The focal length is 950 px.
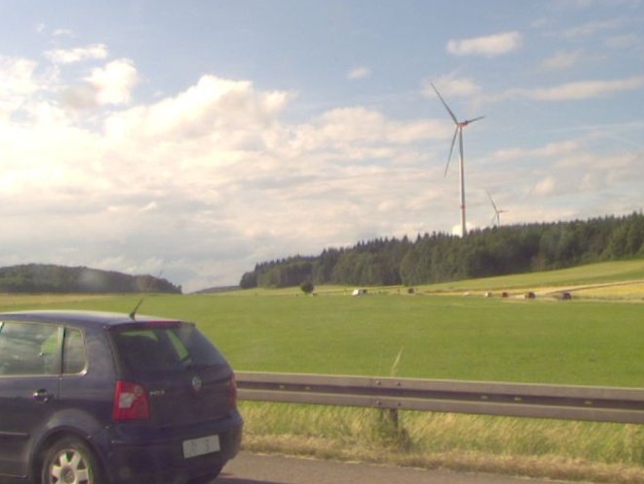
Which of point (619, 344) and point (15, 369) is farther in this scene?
point (619, 344)

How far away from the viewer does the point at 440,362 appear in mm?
44817

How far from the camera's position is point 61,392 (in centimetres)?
676

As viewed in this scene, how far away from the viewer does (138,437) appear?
6.52 m

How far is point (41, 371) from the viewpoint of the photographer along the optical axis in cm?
749

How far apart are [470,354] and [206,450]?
147 feet

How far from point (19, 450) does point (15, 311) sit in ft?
3.47

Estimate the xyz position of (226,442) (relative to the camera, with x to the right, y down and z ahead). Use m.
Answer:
(-0.75, 1.49, 7.25)

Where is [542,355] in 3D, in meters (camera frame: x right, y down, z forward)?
(11.22, 5.58, 48.35)

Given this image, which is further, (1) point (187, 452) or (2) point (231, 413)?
(2) point (231, 413)

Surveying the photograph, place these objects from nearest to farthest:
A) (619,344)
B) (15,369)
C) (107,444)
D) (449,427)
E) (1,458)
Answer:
(107,444) < (1,458) < (15,369) < (449,427) < (619,344)

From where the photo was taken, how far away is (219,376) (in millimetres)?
7309

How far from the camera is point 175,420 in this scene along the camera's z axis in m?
6.80

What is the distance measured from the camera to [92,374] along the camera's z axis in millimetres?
7885

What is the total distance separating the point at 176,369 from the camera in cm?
695

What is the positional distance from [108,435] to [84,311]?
1373mm

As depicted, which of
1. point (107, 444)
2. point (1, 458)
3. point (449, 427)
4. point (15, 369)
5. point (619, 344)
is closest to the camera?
point (107, 444)

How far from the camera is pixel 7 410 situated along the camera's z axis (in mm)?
6955

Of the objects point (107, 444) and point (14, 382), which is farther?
point (14, 382)

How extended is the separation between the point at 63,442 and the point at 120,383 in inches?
29.7

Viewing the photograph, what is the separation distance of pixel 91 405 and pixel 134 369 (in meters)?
0.39

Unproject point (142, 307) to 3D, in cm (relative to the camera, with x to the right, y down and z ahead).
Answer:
(-140, 50, 739)

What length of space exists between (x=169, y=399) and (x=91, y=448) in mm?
639
